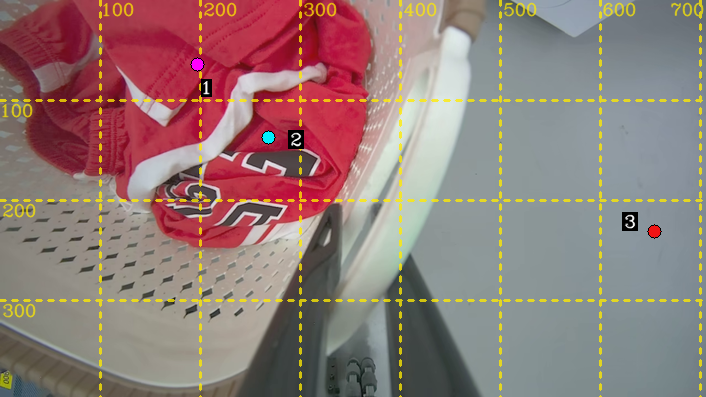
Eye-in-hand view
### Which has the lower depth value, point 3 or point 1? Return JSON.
{"estimate": "point 1"}

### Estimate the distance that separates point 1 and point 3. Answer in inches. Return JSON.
{"estimate_in": 21.9}

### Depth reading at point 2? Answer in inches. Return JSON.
{"estimate_in": 7.4}

